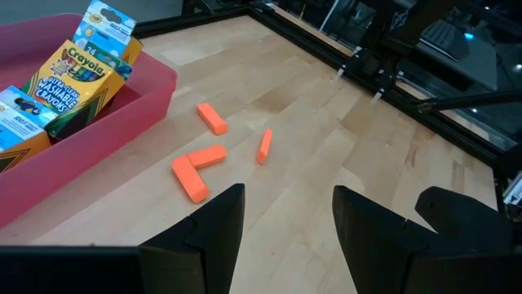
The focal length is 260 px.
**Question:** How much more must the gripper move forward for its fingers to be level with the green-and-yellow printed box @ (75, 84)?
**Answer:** 8.4 in

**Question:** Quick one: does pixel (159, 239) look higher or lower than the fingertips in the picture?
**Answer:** Lower

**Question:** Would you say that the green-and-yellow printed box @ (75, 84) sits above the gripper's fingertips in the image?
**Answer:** Yes

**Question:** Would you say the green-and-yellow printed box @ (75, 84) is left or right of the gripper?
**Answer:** Left

